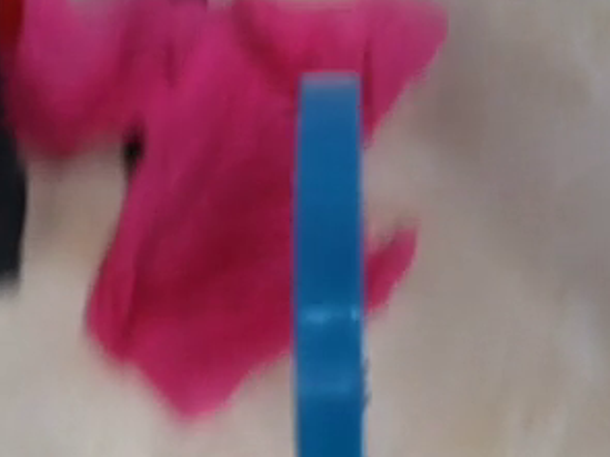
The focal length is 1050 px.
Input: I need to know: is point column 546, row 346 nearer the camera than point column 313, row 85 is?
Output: No
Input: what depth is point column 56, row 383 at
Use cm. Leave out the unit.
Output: 21.8
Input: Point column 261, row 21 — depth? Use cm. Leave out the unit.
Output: 20.5
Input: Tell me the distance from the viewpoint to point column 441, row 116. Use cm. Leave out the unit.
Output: 25.0
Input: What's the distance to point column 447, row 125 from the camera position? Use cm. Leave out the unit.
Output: 25.1
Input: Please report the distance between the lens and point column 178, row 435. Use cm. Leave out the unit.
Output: 22.8
